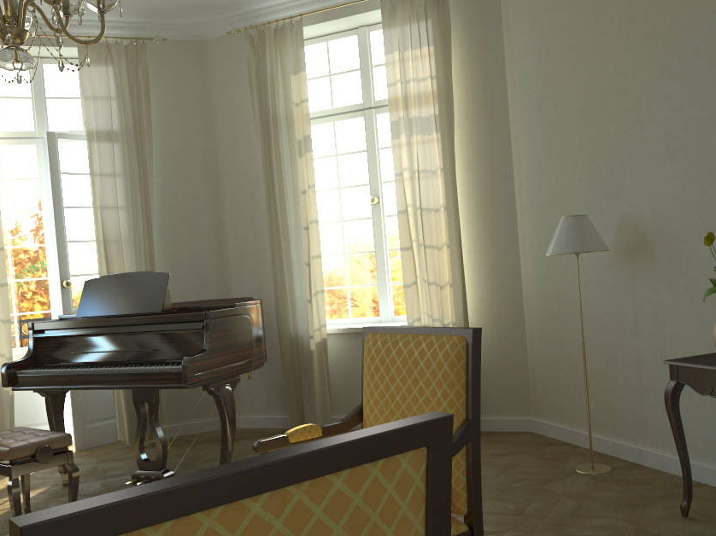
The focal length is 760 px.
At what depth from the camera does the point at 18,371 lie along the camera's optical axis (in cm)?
496

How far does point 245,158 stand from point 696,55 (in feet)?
12.6

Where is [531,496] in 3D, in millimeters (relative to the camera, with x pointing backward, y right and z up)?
(-4172, 961, -1269)

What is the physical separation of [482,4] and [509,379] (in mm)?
2856

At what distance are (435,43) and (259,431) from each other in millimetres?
3526

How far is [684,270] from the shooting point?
4.21 meters

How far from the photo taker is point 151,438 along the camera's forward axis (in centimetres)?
645

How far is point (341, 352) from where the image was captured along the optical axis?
6368 millimetres

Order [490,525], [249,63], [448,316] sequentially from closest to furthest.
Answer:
[490,525], [448,316], [249,63]

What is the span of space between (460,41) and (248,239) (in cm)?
245

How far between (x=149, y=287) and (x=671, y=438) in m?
3.33

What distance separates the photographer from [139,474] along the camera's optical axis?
5.09 meters

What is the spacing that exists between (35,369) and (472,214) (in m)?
3.32

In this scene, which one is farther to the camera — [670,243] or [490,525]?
[670,243]

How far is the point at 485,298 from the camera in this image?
585cm

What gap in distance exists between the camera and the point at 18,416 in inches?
255

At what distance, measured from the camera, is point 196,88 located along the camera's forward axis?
6.80m

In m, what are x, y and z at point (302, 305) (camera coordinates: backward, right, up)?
(-6.22, -0.46, -0.31)

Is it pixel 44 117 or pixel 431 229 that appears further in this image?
pixel 44 117

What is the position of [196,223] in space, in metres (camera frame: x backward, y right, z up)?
(-6.76, -1.44, 0.40)

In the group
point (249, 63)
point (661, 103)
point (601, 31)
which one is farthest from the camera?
point (249, 63)

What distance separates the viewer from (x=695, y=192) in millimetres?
4103

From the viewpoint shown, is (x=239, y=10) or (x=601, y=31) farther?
(x=239, y=10)
